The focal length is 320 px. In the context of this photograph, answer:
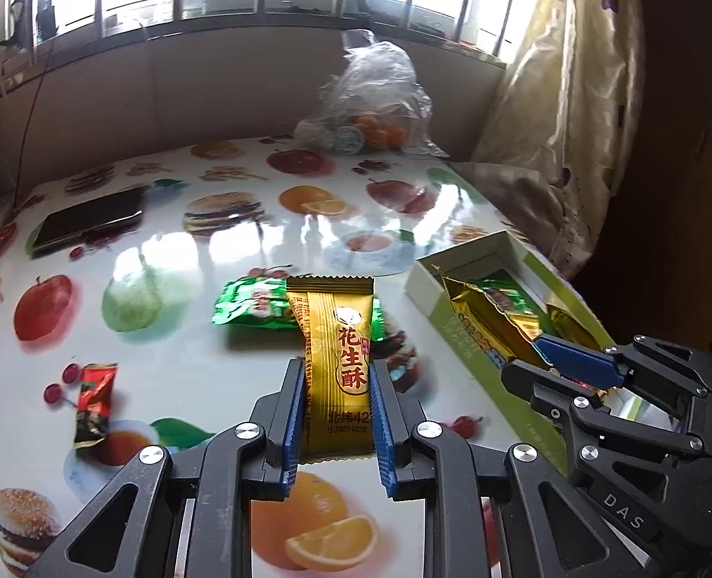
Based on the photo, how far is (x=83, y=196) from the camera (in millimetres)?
310

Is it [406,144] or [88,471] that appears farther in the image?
[406,144]

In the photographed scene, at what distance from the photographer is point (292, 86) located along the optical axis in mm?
463

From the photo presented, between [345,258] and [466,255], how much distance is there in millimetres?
122

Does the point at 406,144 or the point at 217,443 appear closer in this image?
the point at 217,443

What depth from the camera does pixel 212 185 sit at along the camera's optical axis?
35.6 cm

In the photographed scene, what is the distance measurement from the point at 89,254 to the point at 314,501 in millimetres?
315

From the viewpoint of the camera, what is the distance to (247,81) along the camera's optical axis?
0.43 metres

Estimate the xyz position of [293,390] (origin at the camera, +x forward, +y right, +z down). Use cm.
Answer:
(9.6, -2.0, 3.2)

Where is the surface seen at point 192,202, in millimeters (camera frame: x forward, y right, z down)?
(328, -189, -103)

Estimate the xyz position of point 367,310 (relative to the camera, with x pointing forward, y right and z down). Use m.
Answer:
(0.134, 0.005, 0.009)

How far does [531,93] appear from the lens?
56.7 centimetres

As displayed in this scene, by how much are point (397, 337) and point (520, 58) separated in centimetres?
75.0

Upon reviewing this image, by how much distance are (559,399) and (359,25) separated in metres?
0.62

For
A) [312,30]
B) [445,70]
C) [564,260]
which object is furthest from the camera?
[564,260]

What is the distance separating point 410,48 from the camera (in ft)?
1.61

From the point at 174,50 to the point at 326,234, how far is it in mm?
408

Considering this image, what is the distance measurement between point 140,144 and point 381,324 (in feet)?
1.61

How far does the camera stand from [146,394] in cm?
17.7

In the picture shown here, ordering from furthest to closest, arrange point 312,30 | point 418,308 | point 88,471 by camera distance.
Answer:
point 312,30 > point 418,308 > point 88,471

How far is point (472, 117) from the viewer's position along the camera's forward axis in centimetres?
65.3

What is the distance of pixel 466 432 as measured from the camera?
20.3 cm

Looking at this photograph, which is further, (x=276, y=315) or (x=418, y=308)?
(x=418, y=308)
